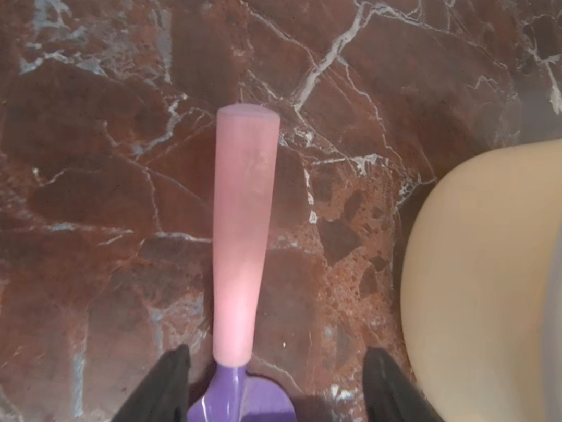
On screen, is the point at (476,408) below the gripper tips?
yes
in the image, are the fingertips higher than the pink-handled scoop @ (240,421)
yes
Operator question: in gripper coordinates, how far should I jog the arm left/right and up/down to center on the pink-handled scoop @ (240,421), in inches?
left: 0.6 in, down: 3.4 in
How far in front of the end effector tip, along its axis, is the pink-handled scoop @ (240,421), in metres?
~0.034 m
